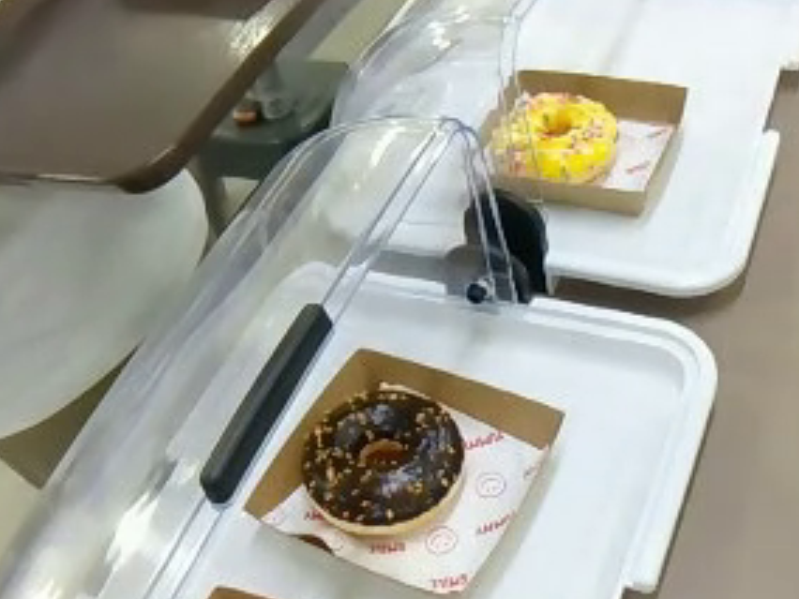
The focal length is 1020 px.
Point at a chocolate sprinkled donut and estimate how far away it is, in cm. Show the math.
Location: (386, 456)
Endpoints: (305, 461), (462, 461)
Size in pixels = 462 - 305 = 157 px
True size ~ 8.9 cm
Distance = focal length * true size / size in pixels = 1020 * 8.9 / 157 = 57.8 cm
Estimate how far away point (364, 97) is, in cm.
53.1
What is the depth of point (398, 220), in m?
0.467
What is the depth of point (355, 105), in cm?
52.9
